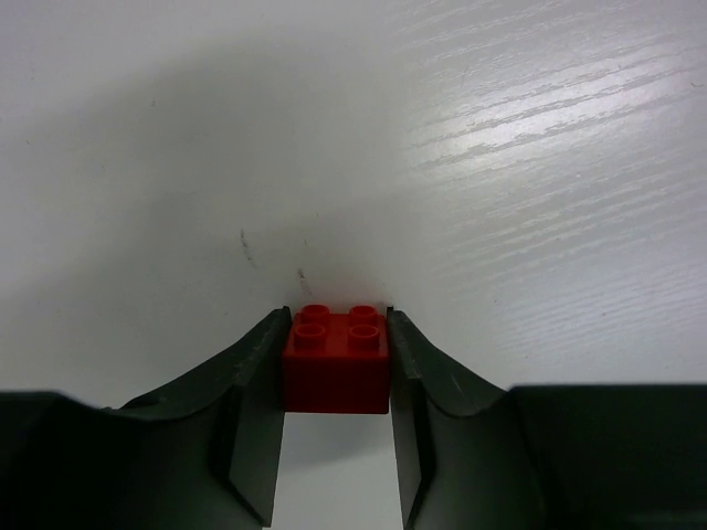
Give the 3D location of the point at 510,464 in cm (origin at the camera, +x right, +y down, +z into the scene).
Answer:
(1.4, 1.8, 4.0)

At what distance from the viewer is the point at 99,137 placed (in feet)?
0.441

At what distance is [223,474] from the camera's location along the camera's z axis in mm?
72

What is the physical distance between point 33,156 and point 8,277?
4.5cm

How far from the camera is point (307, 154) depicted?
0.440 ft

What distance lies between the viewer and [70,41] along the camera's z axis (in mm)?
127

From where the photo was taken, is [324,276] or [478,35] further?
[324,276]

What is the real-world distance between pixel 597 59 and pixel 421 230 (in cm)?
7.1

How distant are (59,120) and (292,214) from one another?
7.8 centimetres

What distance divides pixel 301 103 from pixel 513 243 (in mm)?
80

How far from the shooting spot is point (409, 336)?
11.5cm

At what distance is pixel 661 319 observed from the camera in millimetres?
146

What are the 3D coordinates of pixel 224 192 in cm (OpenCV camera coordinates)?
(-4.3, -2.3, 13.8)

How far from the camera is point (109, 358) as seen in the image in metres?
0.156

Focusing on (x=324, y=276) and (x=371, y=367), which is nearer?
(x=371, y=367)

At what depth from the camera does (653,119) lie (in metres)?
0.128

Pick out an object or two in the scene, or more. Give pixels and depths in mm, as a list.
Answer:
- table (497,166): 133 mm
- red lego (334,370): 122 mm

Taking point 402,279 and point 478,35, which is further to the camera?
point 402,279
